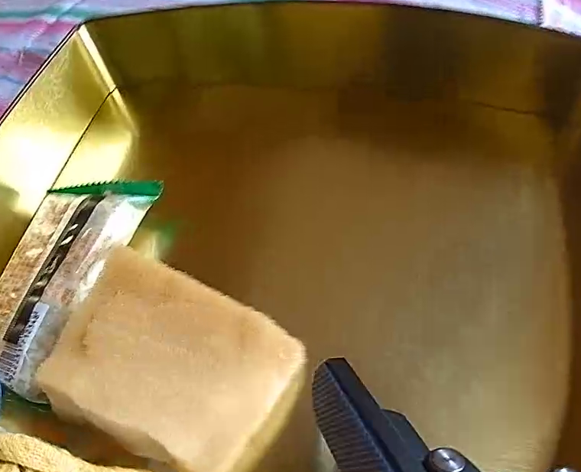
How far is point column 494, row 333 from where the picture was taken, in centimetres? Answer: around 16.5 cm
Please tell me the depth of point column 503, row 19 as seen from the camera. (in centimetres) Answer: around 17.7 cm
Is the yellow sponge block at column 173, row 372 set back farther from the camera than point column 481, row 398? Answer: nope
